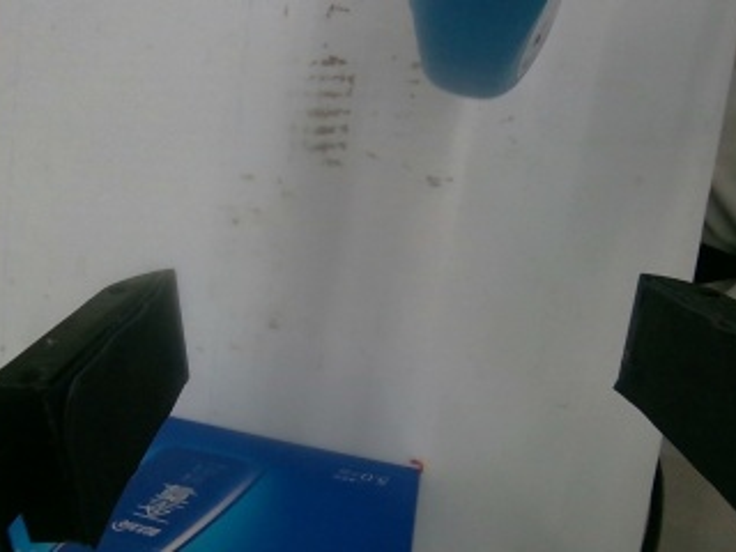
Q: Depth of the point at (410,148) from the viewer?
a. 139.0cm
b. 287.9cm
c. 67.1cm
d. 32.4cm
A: d
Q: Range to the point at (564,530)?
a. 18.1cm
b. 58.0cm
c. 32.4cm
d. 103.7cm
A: c
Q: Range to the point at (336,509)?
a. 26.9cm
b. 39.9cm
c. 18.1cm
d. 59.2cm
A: a
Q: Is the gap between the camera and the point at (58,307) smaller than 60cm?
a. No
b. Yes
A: b
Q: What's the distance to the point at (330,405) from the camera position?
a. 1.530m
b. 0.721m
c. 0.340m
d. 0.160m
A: c
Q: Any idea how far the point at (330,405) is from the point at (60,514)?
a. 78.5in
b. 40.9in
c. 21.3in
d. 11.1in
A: d
